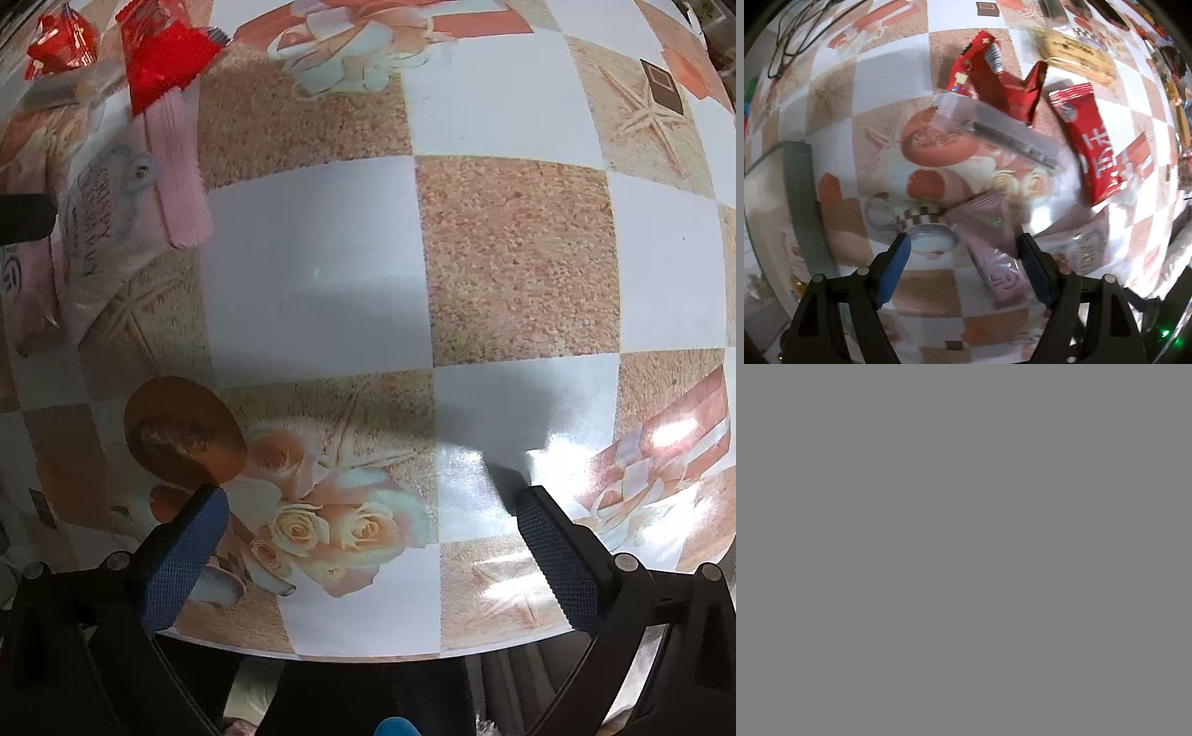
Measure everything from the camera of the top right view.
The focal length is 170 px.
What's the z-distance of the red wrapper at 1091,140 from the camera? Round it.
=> Approximately 9 centimeters
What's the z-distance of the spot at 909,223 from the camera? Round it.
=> Approximately 12 centimeters
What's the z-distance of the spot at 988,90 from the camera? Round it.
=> Approximately 9 centimeters
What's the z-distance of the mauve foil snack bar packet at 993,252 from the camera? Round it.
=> Approximately 11 centimeters
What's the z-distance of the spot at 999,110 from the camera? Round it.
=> Approximately 10 centimeters
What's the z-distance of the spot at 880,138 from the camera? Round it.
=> Approximately 11 centimeters
